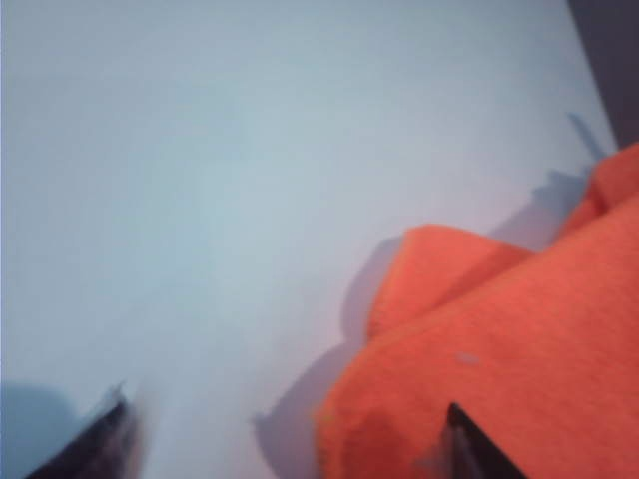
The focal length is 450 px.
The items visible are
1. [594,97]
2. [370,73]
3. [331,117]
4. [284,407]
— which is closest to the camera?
[284,407]

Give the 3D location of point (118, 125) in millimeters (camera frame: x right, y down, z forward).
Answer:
(-68, -37, 147)

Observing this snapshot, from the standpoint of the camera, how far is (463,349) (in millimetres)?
143

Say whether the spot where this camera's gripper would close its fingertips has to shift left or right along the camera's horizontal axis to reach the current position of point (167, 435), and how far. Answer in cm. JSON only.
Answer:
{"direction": "left", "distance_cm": 2.9}

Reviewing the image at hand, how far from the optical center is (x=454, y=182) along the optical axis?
22.2cm

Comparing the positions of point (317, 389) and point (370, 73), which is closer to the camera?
point (317, 389)

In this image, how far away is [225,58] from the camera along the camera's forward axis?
0.189 metres

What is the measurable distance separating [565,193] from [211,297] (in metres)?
0.228

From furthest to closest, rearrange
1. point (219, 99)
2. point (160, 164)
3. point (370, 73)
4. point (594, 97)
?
point (594, 97), point (370, 73), point (219, 99), point (160, 164)

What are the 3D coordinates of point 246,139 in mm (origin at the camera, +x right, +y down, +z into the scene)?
(-31, -38, 171)

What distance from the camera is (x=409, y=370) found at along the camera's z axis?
13.8 cm

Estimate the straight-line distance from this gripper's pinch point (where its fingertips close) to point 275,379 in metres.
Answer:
0.033

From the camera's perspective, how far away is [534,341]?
0.144 metres

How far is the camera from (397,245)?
0.591 feet

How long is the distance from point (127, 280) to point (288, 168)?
75 millimetres

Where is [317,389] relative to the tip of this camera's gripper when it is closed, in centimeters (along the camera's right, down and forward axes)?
(0.6, 0.6, 3.7)

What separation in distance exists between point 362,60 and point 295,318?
159mm

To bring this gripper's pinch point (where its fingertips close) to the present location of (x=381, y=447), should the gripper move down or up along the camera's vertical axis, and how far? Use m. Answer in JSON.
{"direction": "down", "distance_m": 0.020}

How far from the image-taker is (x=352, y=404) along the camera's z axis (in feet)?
0.422

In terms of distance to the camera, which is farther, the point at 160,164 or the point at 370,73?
the point at 370,73

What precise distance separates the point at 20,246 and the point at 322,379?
88 millimetres

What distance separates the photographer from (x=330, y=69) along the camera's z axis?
22.2 centimetres

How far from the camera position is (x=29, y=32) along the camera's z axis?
15.0 centimetres

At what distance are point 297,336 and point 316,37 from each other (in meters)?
0.162

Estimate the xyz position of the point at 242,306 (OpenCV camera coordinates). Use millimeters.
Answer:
(-25, 20, 134)

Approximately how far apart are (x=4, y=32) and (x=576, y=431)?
0.220 metres

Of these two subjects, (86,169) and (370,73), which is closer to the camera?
(86,169)
